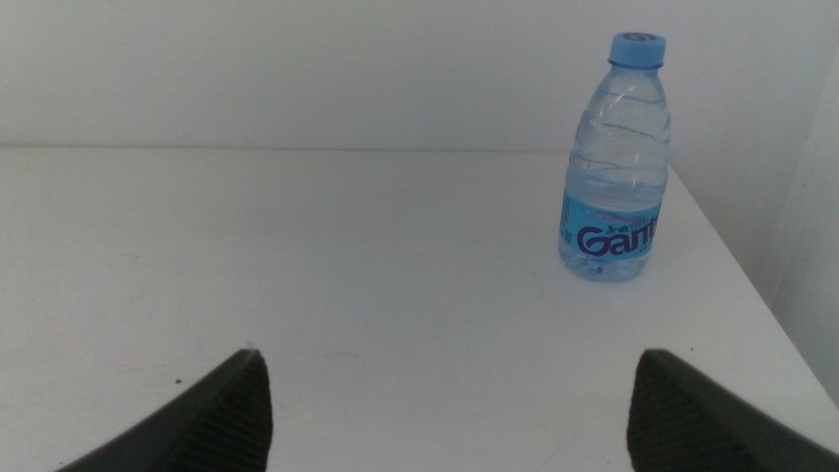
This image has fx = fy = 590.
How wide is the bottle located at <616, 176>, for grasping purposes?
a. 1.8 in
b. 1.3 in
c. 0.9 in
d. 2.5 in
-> d
